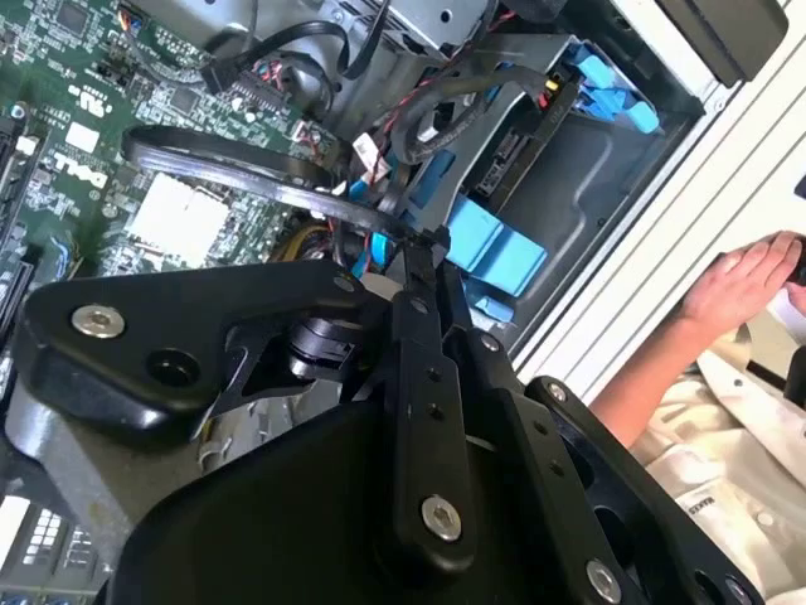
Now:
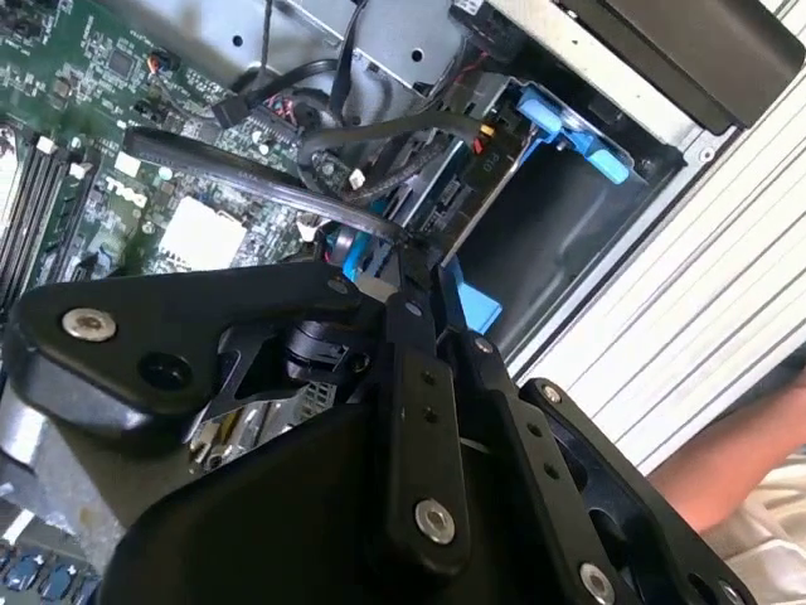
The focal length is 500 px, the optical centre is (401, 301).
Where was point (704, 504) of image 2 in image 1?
[623, 428]
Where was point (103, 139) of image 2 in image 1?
[51, 107]
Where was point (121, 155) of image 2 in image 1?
[74, 127]
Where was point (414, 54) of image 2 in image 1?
[443, 15]
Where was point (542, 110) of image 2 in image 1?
[598, 65]
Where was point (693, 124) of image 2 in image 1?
[712, 76]
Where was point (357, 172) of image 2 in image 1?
[362, 138]
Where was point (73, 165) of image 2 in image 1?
[21, 140]
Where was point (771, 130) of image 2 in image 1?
hidden
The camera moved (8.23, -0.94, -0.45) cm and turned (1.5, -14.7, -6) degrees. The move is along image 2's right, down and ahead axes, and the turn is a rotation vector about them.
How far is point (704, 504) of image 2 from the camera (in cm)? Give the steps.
In image 1: (623, 428)
Lens distortion: small
Without the rotation = (623, 428) rotated by (-1.5, 14.7, 6) degrees = (784, 499)
Parallax in x = 784 − 704 = 80 px
Pixels from centre = 784 − 401 = 383 px
Depth = (focal length × move right − pixels from centre × move ahead) / parallax = (500 × 8.23 − 383 × (-0.45)) / 80 = (4115 − (-172.35)) / 80 = 4287.35 / 80 = 53.6 cm
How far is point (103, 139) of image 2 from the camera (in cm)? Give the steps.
In image 1: (51, 107)
Lens distortion: small
Without the rotation = (51, 107) rotated by (-1.5, 14.7, 6) degrees = (236, 120)
Parallax in x = 236 − 103 = 133 px
Pixels from centre = 236 − 401 = -165 px
Depth = (focal length × move right − pixels from centre × move ahead) / parallax = (500 × 8.23 − (-165) × (-0.45)) / 133 = (4115 − 74.25) / 133 = 4040.75 / 133 = 30.4 cm
